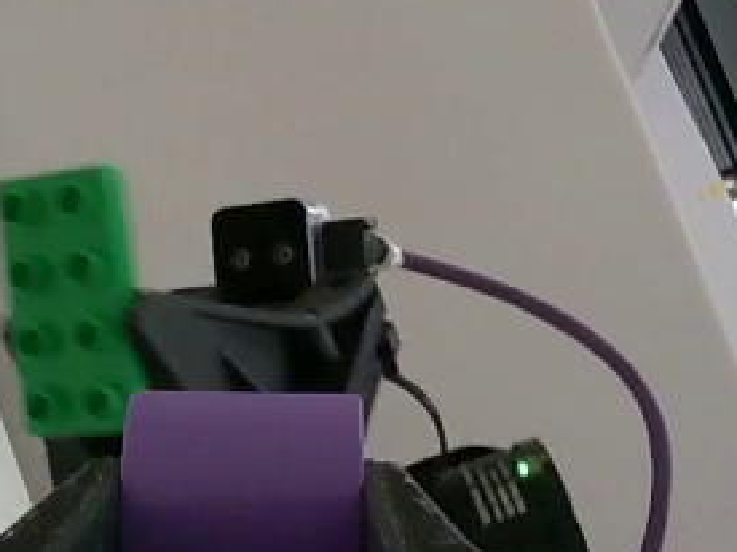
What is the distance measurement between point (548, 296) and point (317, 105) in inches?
9.11

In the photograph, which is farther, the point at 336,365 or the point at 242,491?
the point at 336,365

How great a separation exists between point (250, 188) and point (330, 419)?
2.280ft

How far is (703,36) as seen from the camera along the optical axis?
144.42 inches

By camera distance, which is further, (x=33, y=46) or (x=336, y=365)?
(x=33, y=46)

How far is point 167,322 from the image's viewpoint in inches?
10.36

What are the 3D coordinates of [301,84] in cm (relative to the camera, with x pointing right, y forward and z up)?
(-5.4, 83.4, 14.9)

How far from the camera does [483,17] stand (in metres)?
0.837

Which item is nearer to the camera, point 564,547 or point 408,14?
point 564,547

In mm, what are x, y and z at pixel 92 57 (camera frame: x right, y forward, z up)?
(-221, 840, 174)

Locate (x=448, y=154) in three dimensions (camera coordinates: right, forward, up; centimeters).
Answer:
(6.1, 82.6, 9.3)

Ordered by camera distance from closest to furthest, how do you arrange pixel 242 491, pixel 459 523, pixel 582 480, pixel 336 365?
pixel 242 491 < pixel 336 365 < pixel 459 523 < pixel 582 480

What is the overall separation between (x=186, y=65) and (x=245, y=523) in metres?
0.744

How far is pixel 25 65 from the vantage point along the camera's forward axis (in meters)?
0.841

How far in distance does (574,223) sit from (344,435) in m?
0.700

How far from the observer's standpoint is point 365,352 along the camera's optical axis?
34.9 cm

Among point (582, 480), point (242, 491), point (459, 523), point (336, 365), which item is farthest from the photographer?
point (582, 480)

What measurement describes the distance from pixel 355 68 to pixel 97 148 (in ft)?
0.697

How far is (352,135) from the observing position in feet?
2.719

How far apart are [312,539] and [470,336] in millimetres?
687

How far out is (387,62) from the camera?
835 mm

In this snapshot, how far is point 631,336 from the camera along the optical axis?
80.8cm

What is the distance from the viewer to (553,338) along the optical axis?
0.812 metres
